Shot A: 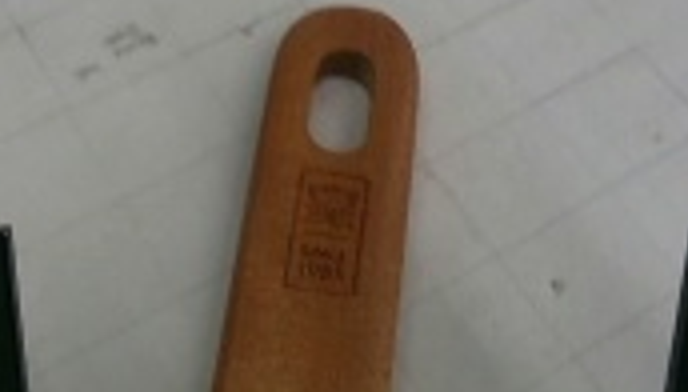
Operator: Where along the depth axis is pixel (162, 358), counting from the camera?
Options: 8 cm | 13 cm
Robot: 13 cm
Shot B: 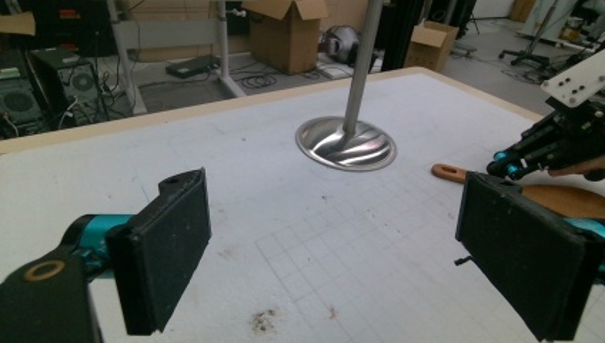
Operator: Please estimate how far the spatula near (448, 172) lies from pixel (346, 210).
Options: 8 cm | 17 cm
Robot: 17 cm
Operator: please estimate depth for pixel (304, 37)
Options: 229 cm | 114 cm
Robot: 229 cm
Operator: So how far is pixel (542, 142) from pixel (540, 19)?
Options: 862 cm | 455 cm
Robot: 455 cm
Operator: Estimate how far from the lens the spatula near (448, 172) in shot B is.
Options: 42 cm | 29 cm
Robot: 42 cm
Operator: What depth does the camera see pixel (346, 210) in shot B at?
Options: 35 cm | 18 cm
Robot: 35 cm
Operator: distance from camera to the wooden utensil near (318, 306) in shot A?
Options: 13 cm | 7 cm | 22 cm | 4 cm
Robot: 13 cm
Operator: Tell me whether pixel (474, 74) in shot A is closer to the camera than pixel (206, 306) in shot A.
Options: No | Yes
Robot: No
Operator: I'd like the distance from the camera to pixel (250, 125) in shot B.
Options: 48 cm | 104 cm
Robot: 48 cm
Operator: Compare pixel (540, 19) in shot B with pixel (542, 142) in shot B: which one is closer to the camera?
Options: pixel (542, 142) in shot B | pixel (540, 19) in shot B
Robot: pixel (542, 142) in shot B
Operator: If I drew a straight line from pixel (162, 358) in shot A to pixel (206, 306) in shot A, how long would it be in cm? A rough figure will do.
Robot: 1 cm
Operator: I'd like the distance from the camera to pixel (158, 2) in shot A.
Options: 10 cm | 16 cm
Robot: 16 cm
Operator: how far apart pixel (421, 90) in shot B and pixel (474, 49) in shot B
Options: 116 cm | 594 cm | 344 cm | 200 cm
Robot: 344 cm
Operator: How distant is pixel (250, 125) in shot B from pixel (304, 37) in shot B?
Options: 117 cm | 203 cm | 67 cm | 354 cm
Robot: 203 cm
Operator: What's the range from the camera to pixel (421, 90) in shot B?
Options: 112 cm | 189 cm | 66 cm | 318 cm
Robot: 66 cm
